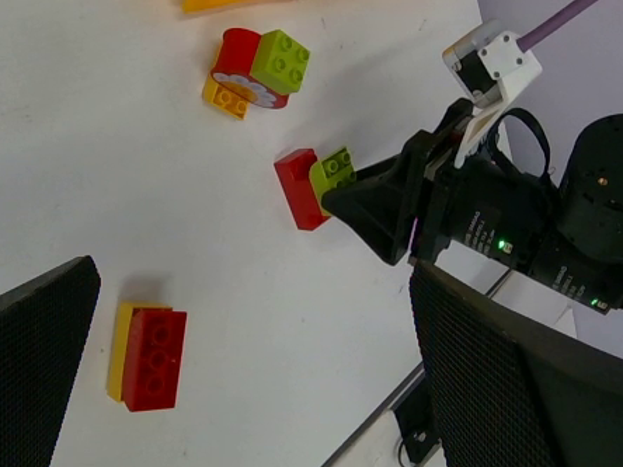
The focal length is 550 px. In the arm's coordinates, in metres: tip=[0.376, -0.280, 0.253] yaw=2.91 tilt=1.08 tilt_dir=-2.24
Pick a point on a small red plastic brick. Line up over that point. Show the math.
Small red plastic brick: at (152, 370)
Where the gripper would land: (18, 241)
Offset right in the image ≈ 0.075 m
Offset up in the image ≈ -0.082 m
Image right, in the arm's axes = (cos(yaw), sin(yaw)) = (cos(2.91), sin(2.91)) = (-0.973, 0.230)
Image up, in the arm's axes = (-sin(yaw), cos(yaw)) = (-0.230, -0.973)
Move = offset right × image right + offset up × image up = 0.075 × (-0.973, 0.230) + (-0.082) × (-0.230, -0.973) = (-0.054, 0.097) m
New position = tip + move = (0.376, -0.280) + (-0.054, 0.097) = (0.322, -0.183) m
Distance to move = √((-0.054)² + 0.097²) = 0.111 m
Lined up to begin with (within 0.02 m)? 0.111 ≥ 0.02, so no
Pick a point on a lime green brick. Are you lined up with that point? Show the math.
Lime green brick: at (282, 59)
Where the gripper would land: (18, 241)
Offset right in the image ≈ 0.143 m
Offset up in the image ≈ 0.124 m
Image right, in the arm's axes = (cos(yaw), sin(yaw)) = (cos(2.91), sin(2.91)) = (-0.973, 0.230)
Image up, in the arm's axes = (-sin(yaw), cos(yaw)) = (-0.230, -0.973)
Move = offset right × image right + offset up × image up = 0.143 × (-0.973, 0.230) + 0.124 × (-0.230, -0.973) = (-0.168, -0.088) m
New position = tip + move = (0.376, -0.280) + (-0.168, -0.088) = (0.208, -0.368) m
Distance to move = √((-0.168)² + (-0.088)²) = 0.190 m
Lined up (within 0.02 m)? 0.190 ≥ 0.02, so no
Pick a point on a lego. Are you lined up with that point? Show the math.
Lego: at (220, 97)
Where the gripper would land: (18, 241)
Offset right in the image ≈ 0.135 m
Offset up in the image ≈ 0.108 m
Image right, in the arm's axes = (cos(yaw), sin(yaw)) = (cos(2.91), sin(2.91)) = (-0.973, 0.230)
Image up, in the arm's axes = (-sin(yaw), cos(yaw)) = (-0.230, -0.973)
Move = offset right × image right + offset up × image up = 0.135 × (-0.973, 0.230) + 0.108 × (-0.230, -0.973) = (-0.156, -0.074) m
New position = tip + move = (0.376, -0.280) + (-0.156, -0.074) = (0.220, -0.354) m
Distance to move = √((-0.156)² + (-0.074)²) = 0.173 m
Lined up (within 0.02 m)? 0.173 ≥ 0.02, so no
